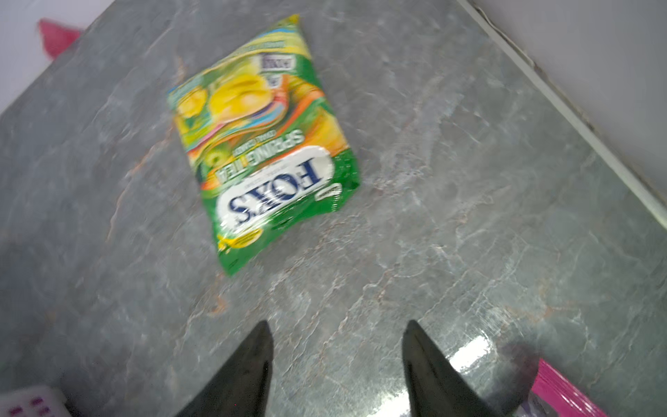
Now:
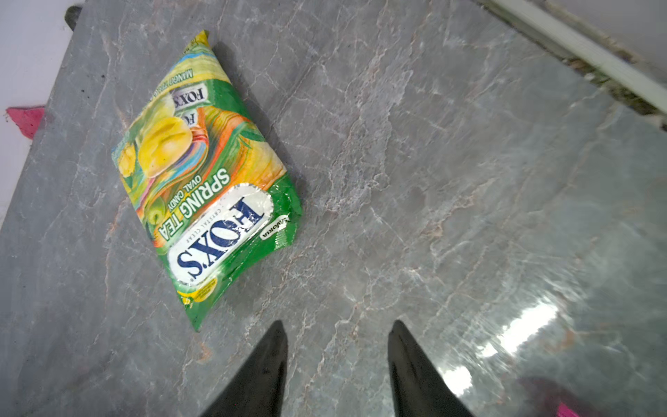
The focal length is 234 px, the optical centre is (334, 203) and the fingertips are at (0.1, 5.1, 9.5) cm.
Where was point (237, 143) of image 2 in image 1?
[314, 112]
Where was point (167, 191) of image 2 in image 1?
[237, 138]
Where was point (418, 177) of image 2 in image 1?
[454, 175]
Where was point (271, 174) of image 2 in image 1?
[338, 145]
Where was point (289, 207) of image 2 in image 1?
[344, 177]
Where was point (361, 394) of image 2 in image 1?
[377, 352]
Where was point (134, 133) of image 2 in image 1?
[209, 80]
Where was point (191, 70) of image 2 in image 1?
[284, 42]
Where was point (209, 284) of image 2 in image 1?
[252, 233]
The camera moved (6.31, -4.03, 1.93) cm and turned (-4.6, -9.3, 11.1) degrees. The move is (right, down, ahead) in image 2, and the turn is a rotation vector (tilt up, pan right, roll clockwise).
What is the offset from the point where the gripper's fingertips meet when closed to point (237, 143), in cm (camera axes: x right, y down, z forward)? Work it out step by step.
In image 1: (314, 112)
Lens distortion: small
Without the rotation = (314, 112) rotated by (4.6, 9.3, -11.1) degrees = (332, 93)
Shift in x = 332 − 237 = 95 px
Pixels from centre = 332 − 334 = -2 px
Depth = (focal length × move right − pixels from centre × move ahead) / shift = (234 × 6.31 − (-2) × 1.93) / 95 = (1476.54 − (-3.86)) / 95 = 1480.4 / 95 = 15.6 cm
Right of the camera ≈ -6.5 cm
Down from the camera ≈ -3.8 cm
From the fingertips = (right, down, depth) − fingertips = (-6.5, -3.8, 15.6) − (0.1, 5.1, 9.5) = (-6.6, -8.9, 6.1) cm
Between the fingers? no
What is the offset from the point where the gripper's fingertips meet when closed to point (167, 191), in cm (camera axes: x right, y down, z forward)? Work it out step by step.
In image 1: (237, 138)
Lens distortion: small
Without the rotation = (237, 138) rotated by (4.6, 9.3, -11.1) degrees = (265, 137)
Shift in x = 265 − 167 = 98 px
Pixels from centre = 265 − 334 = -69 px
Depth = (focal length × move right − pixels from centre × move ahead) / shift = (234 × 6.31 − (-69) × 1.93) / 98 = (1476.54 − (-133.17)) / 98 = 1609.71 / 98 = 16.4 cm
Right of the camera = (x − centre x) × depth / focal length = (167 − 334) × 16.4 / 234 = -11.7 cm
Down from the camera = (y − centre y) × depth / focal length = (191 − 203) × 16.4 / 234 = -0.8 cm
From the fingertips = (right, down, depth) − fingertips = (-11.7, -0.8, 16.4) − (0.1, 5.1, 9.5) = (-11.8, -5.9, 6.9) cm
Between the fingers? no
